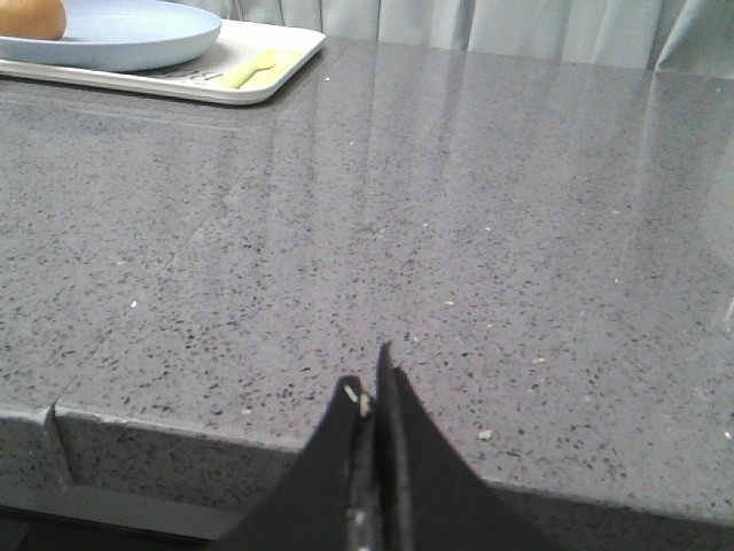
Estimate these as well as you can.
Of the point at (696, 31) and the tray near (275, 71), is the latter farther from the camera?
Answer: No
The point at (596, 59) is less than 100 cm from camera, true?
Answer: Yes
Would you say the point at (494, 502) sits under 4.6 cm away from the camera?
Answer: No
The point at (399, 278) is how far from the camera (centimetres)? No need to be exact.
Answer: 26
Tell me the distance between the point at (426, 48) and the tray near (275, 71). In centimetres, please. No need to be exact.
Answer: 24
